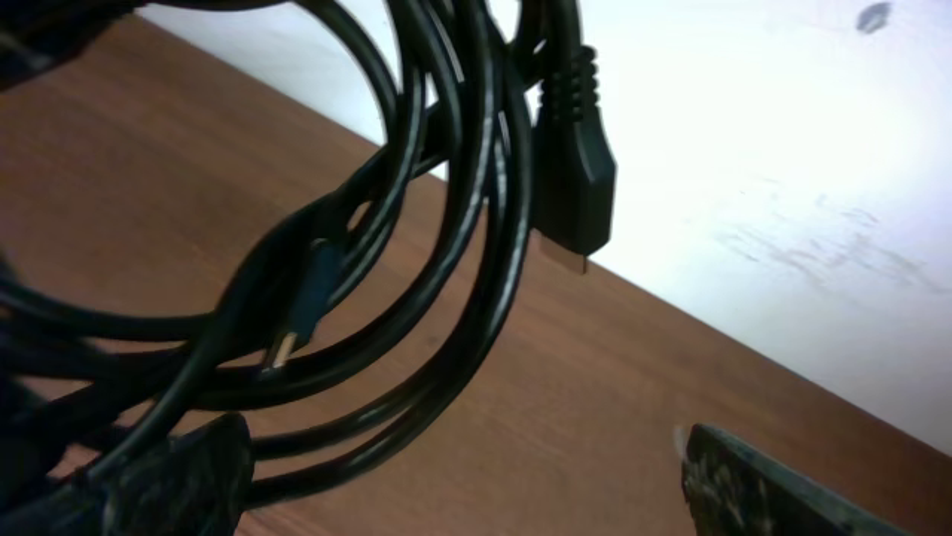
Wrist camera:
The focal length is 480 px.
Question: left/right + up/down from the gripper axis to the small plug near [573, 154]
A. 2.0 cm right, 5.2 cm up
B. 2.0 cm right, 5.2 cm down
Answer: A.

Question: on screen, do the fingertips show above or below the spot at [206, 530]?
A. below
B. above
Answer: B.

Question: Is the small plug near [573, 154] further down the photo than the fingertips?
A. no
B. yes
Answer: A.

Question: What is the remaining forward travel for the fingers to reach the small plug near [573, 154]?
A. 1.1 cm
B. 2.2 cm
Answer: B.

